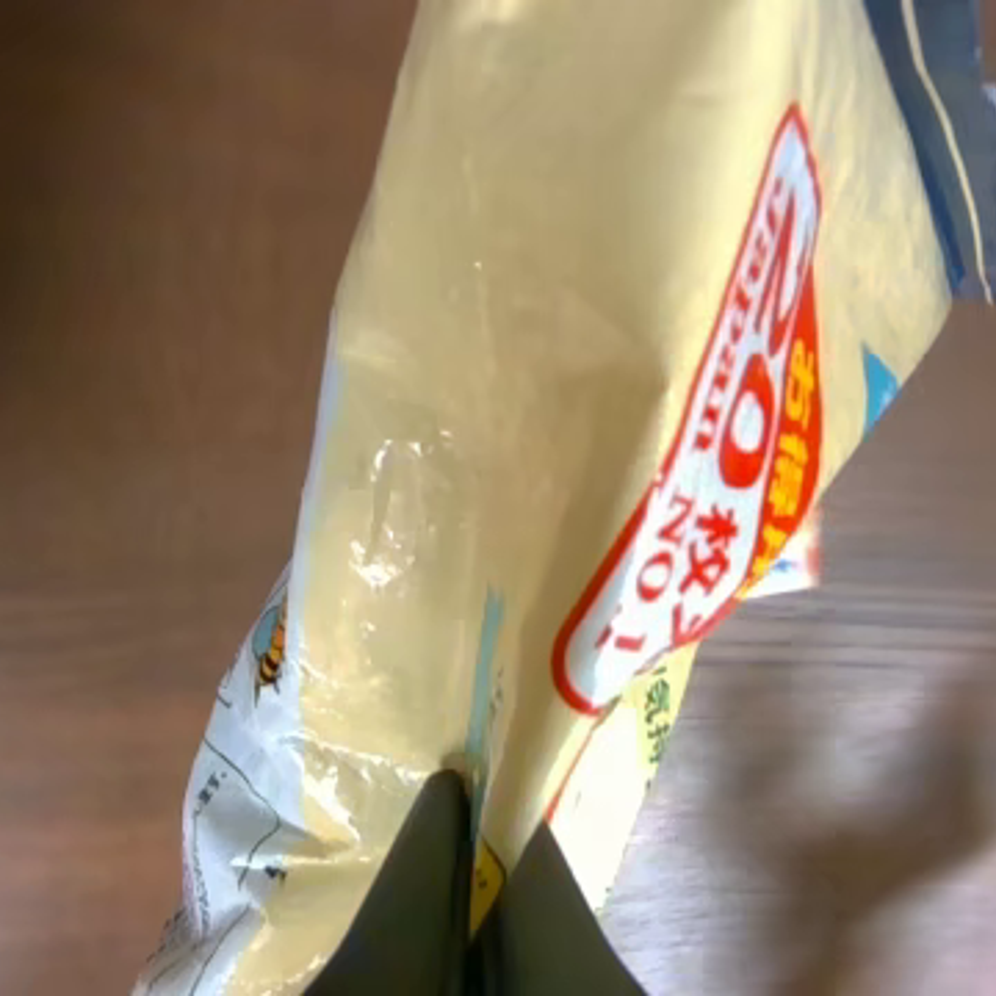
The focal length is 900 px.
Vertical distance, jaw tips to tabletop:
211 millimeters
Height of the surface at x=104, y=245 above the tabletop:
0 millimeters
